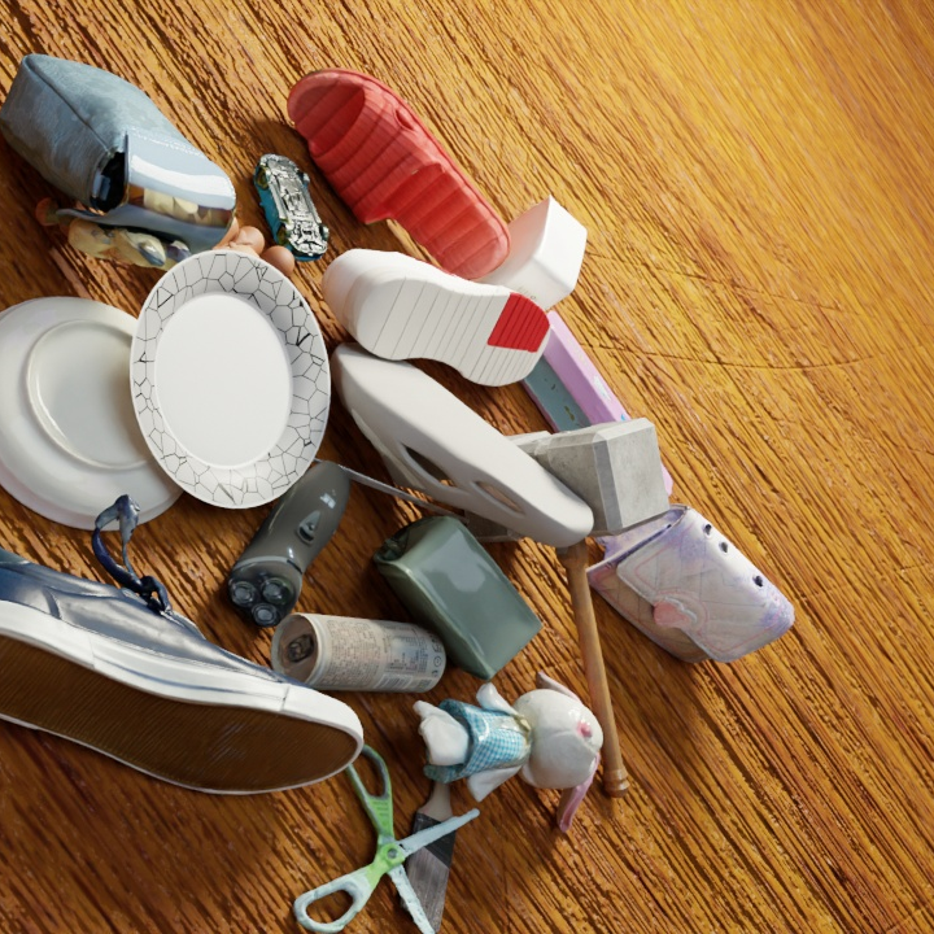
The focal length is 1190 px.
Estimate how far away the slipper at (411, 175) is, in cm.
107.3
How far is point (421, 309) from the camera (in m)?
1.012
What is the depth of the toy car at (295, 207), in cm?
103.1
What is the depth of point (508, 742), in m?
0.859
